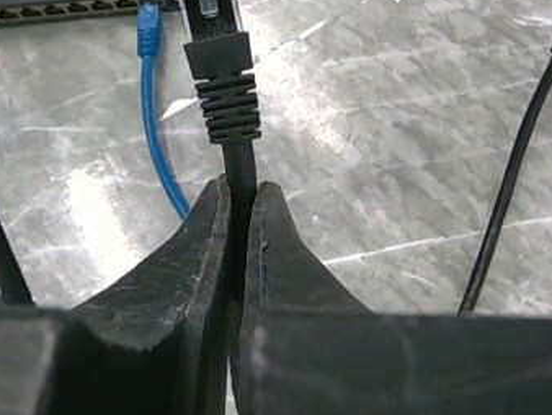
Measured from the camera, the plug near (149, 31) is 14.2 inches away.
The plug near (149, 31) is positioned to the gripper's left.
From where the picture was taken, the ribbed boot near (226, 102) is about 5.2 inches away.
